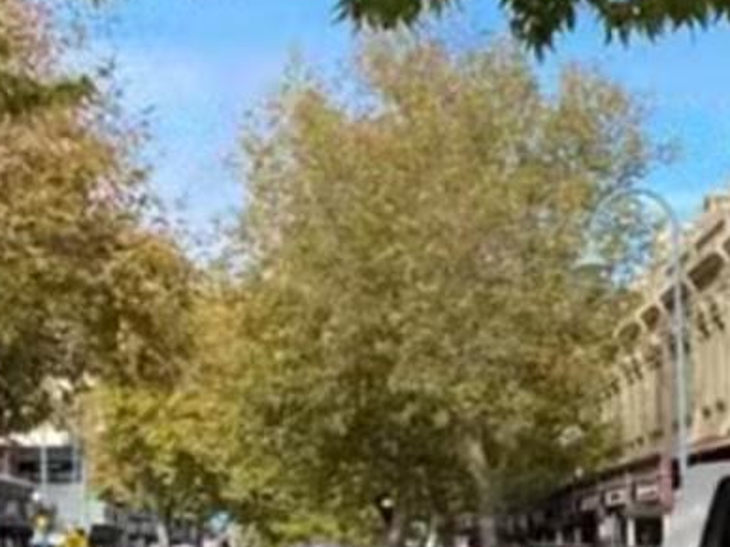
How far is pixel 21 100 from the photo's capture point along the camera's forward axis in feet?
47.5

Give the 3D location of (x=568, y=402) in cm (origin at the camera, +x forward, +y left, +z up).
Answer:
(4596, -367, -233)

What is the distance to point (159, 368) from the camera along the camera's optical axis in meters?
34.0

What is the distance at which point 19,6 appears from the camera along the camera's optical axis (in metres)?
31.0

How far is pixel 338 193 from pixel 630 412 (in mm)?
24775

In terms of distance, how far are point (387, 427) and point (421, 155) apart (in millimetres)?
6467

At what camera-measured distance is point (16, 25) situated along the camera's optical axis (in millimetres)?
30135

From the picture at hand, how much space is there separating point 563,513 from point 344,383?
3266 cm

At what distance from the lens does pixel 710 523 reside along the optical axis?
38.6ft

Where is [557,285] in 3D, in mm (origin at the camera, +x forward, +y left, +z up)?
(44364, -3344, -213)

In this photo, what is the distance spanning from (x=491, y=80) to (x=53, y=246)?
50.2 feet

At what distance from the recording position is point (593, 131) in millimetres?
45013

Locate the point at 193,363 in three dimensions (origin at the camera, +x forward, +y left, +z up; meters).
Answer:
(39.14, 2.66, -1.39)

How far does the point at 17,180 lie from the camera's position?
30.6m

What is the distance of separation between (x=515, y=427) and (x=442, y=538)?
18966 millimetres

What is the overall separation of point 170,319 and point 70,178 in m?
3.29

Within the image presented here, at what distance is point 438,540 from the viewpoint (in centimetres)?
6438

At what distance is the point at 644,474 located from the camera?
61900 mm
